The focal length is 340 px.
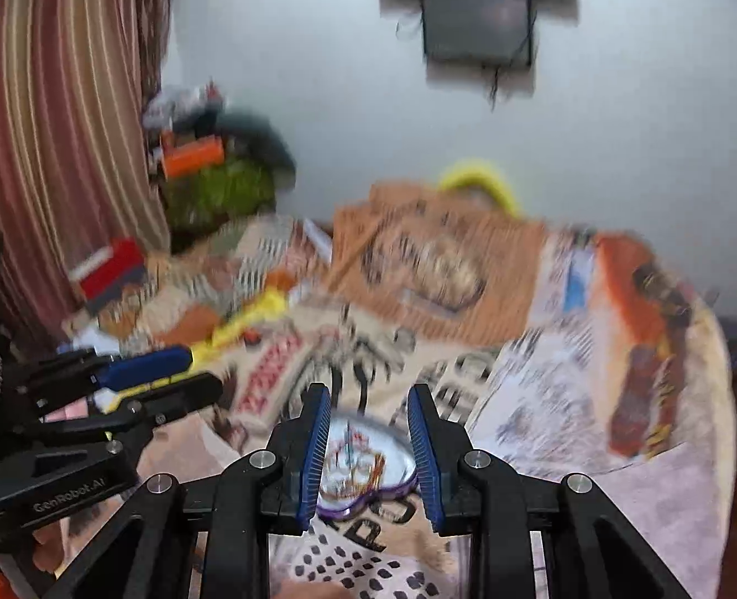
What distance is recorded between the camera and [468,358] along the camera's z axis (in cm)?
37.2

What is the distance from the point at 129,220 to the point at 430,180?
4.862 feet

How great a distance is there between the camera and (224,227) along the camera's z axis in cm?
119.2

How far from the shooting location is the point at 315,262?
0.987m

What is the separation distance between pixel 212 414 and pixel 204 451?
54mm

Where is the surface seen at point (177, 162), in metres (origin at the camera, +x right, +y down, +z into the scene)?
(-0.823, -0.599, 1.228)

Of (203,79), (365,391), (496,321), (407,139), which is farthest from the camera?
(203,79)

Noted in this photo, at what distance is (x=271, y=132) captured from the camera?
55.39 inches

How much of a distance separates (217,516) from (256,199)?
175.6 cm

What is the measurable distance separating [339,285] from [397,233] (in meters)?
0.136

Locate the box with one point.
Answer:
(364,460)

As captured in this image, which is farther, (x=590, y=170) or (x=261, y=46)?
(x=261, y=46)

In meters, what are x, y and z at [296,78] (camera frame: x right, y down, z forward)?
(-0.332, -1.032, 1.329)

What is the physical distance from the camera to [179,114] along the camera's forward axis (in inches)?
50.69

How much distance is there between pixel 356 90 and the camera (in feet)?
4.152

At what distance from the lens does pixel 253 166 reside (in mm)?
1536

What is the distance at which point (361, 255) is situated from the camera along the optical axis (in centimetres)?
58.4

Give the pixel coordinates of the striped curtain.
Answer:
(16, 112)

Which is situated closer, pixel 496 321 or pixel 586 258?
pixel 496 321
